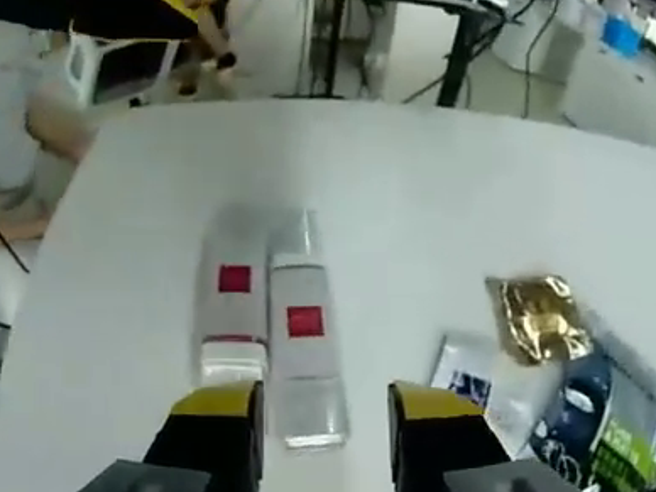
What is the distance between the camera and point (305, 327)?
0.15 m

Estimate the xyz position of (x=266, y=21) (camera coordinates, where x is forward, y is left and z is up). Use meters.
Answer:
(1.423, 0.290, 1.048)

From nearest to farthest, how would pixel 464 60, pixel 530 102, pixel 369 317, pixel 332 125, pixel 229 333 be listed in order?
pixel 229 333 → pixel 369 317 → pixel 332 125 → pixel 464 60 → pixel 530 102

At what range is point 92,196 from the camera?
0.22 m

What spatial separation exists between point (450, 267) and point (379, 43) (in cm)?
177.3

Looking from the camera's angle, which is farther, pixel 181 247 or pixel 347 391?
pixel 181 247

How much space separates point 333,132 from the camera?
0.992 feet

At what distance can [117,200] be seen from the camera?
0.729 ft

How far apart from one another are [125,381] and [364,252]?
15.3 centimetres

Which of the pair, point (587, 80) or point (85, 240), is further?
point (587, 80)

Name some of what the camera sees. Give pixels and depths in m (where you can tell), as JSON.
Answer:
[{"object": "gold sachet", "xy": [538, 313], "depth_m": 0.193}, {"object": "white sachet", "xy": [475, 379], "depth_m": 0.166}, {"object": "dark green packet", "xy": [612, 428]}, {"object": "white table", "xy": [131, 242], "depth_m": 0.201}]

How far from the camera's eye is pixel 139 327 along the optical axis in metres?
0.17

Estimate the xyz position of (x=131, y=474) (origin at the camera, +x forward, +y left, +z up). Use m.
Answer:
(0.058, 0.042, -0.051)

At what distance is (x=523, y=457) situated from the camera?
0.452 feet

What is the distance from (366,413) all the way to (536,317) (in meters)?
0.12

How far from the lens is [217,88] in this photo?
1.53m

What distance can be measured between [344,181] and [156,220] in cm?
13.5

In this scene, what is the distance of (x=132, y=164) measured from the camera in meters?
0.25
